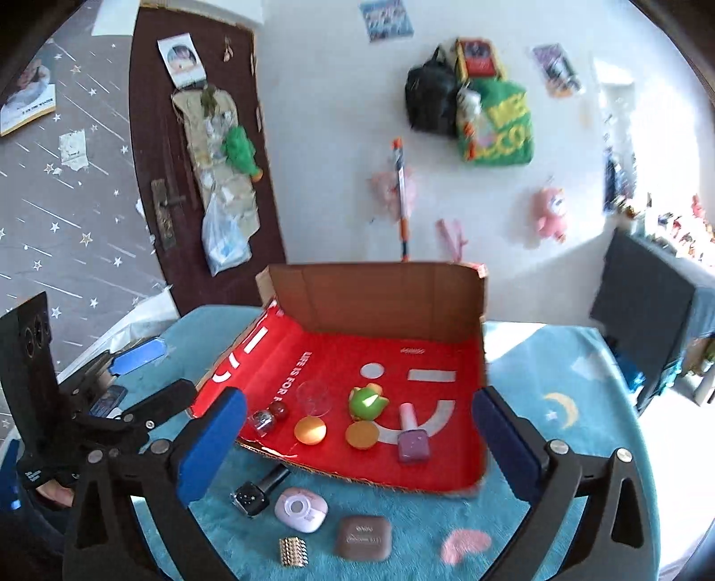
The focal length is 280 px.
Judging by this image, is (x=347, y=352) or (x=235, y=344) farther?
(x=347, y=352)

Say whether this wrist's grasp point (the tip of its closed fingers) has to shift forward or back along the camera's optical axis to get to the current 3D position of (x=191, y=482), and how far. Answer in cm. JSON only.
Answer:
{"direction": "back", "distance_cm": 7.1}

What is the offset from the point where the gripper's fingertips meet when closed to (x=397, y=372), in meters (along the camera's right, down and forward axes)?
(0.056, 0.055, 0.261)

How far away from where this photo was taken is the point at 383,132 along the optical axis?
3.480ft

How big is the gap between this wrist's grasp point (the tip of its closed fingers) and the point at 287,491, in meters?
0.192

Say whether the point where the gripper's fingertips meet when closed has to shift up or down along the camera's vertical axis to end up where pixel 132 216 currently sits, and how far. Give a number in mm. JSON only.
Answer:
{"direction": "up", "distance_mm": 316}

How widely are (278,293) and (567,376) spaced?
1.657ft

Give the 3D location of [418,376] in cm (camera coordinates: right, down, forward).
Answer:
(8.5, 9.4, 37.6)

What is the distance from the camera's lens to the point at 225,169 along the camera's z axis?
0.952m

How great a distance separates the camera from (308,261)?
1542 millimetres

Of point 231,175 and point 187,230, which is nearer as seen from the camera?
point 187,230

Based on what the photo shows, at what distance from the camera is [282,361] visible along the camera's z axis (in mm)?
435

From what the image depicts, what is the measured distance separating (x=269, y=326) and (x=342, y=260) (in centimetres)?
105.9

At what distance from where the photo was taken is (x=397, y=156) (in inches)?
39.63

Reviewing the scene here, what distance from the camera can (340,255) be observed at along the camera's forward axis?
146.9 centimetres

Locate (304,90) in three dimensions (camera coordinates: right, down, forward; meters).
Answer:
(-0.267, -1.094, 1.020)

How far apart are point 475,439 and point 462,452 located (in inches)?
0.90

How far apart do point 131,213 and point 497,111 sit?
1.296 m

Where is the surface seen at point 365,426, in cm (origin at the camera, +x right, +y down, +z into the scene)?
(0.9, 13.3, 29.6)

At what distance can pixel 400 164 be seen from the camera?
3.339ft

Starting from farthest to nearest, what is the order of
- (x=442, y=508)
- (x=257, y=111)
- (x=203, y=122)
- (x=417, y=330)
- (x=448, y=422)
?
1. (x=257, y=111)
2. (x=203, y=122)
3. (x=417, y=330)
4. (x=448, y=422)
5. (x=442, y=508)

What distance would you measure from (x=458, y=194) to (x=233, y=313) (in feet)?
3.452

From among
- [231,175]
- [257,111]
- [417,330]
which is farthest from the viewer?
[257,111]

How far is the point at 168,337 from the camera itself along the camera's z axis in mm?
566

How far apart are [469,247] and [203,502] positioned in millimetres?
1344

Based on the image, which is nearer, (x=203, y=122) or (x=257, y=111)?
(x=203, y=122)

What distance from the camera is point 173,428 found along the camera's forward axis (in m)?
0.325
